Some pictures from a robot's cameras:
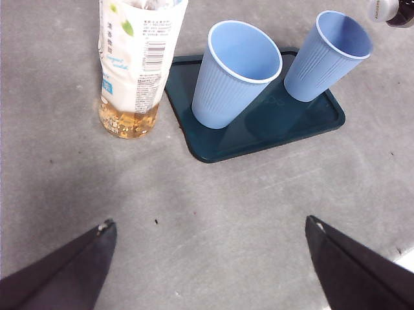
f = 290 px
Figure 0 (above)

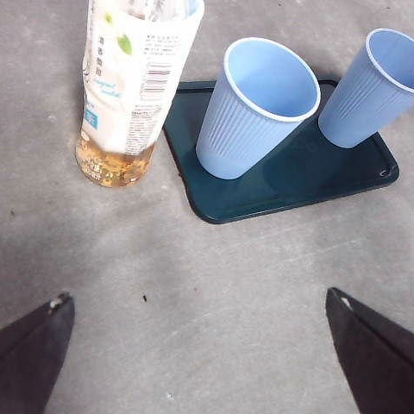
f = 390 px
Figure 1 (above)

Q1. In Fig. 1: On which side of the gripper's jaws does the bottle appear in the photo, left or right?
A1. Left.

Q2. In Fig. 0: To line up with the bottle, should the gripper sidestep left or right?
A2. Right.

